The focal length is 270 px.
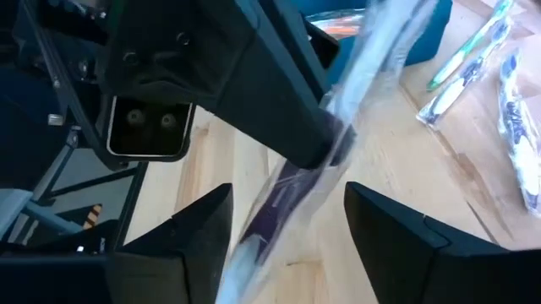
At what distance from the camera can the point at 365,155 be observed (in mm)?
298

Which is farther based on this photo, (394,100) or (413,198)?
(394,100)

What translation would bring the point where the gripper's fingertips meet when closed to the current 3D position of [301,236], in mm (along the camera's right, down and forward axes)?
(20, 64, 154)

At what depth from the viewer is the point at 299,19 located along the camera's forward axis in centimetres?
10.5

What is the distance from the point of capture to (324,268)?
0.777 ft

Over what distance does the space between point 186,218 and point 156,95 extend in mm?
45

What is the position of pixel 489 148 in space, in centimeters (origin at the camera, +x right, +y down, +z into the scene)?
(20.8, -0.2, 25.8)

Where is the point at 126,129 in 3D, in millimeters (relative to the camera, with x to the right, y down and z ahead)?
(-70, -10, 135)

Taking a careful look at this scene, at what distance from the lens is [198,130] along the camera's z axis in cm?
42.7

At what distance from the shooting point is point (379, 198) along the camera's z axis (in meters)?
0.089

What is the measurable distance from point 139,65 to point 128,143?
5.9 centimetres

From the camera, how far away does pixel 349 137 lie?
0.075 meters

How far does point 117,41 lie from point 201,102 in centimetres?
3.1

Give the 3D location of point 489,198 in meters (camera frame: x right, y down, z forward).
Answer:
(0.186, 0.041, 0.230)

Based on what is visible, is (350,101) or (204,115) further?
(204,115)

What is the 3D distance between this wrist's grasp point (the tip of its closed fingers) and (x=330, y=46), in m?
0.112

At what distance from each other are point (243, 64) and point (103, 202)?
178.5cm

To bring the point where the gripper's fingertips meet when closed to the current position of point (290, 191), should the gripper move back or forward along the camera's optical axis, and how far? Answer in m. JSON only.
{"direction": "back", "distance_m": 0.025}

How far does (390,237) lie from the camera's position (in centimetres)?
7.6

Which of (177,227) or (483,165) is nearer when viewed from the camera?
(177,227)

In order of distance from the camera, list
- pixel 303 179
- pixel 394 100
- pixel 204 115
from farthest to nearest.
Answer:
pixel 204 115 → pixel 394 100 → pixel 303 179

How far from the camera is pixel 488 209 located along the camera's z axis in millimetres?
225

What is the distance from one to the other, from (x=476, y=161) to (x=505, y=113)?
65 mm

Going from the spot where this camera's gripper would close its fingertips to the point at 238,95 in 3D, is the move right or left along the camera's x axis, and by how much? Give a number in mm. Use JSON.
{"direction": "left", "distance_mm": 19}

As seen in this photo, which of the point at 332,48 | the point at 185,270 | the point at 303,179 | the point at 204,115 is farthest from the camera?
the point at 204,115

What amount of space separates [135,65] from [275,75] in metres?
0.049

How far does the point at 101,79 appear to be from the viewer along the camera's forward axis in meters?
0.090
